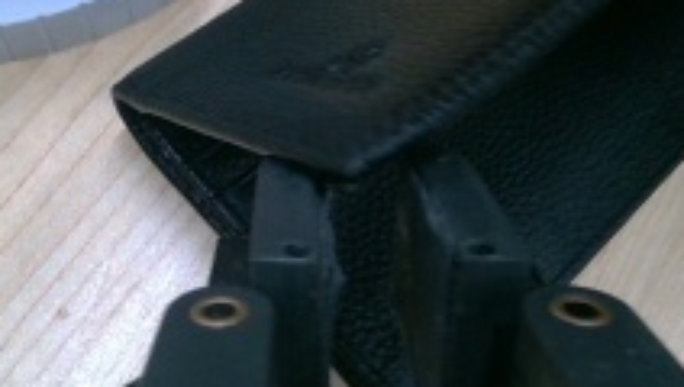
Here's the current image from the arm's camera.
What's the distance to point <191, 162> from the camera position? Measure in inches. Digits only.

6.0

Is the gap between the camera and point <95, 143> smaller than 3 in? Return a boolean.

false

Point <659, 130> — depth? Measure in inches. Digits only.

7.1

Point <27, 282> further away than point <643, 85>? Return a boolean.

false

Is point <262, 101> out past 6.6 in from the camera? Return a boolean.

false

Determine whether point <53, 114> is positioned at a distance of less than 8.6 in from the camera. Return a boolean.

true

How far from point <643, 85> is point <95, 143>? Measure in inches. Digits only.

5.4

